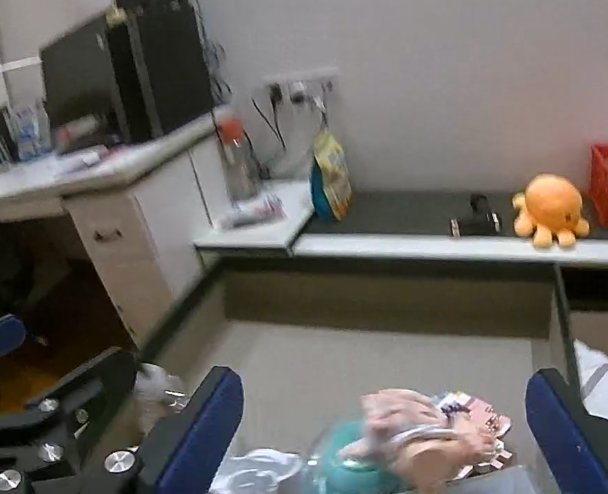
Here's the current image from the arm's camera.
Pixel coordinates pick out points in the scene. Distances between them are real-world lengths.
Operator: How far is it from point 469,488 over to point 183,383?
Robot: ~231 mm.
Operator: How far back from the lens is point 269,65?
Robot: ~1244 mm.
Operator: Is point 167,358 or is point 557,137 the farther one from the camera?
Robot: Point 557,137.
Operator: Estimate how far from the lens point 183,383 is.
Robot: ~312 mm.
